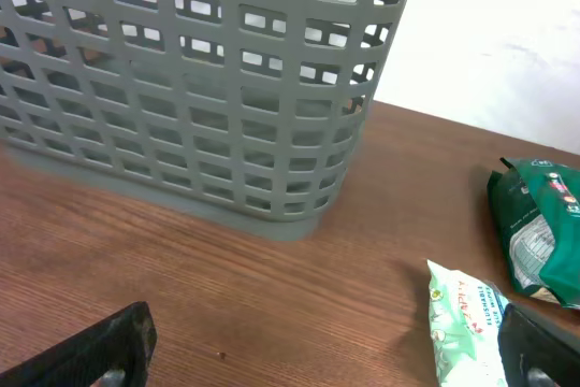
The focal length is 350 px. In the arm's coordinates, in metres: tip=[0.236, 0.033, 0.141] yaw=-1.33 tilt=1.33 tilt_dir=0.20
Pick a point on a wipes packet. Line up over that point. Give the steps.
Wipes packet: pixel (466, 321)
Spot straight below the gripper: below the picture
Gap right in the picture ≈ 0.110 m
Gap up in the picture ≈ 0.074 m
Picture right, in the arm's axes = (cos(yaw), sin(yaw)) = (cos(-1.33), sin(-1.33)) = (0.238, -0.971)
Picture up, in the arm's axes = (-sin(yaw), cos(yaw)) = (0.971, 0.238)
Move = gap right × picture right + gap up × picture up = 0.110 × (0.238, -0.971) + 0.074 × (0.971, 0.238) = (0.098, -0.089) m
Goal = tip + move = (0.236, 0.033) + (0.098, -0.089) = (0.334, -0.056) m
Length of the move = √(0.098² + (-0.089)²) = 0.132 m
Lined up already (within 0.02 m)? 0.132 ≥ 0.02, so no
